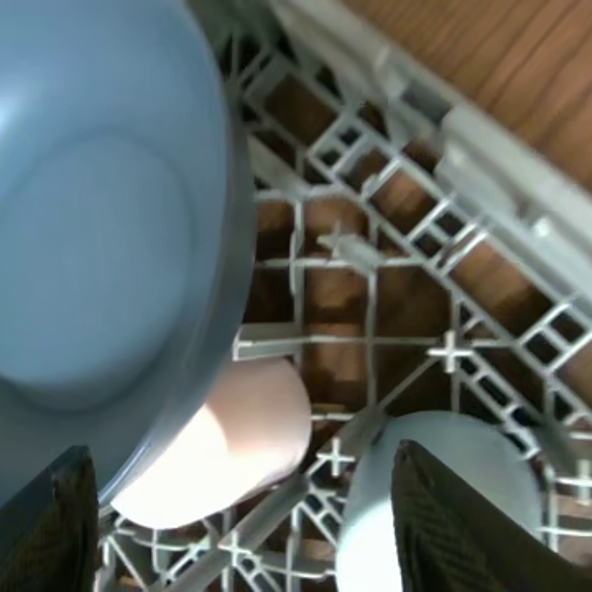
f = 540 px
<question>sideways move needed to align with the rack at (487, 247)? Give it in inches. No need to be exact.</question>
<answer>4in to the right.</answer>
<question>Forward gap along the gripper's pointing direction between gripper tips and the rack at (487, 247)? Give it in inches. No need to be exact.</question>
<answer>Approx. 6in.</answer>
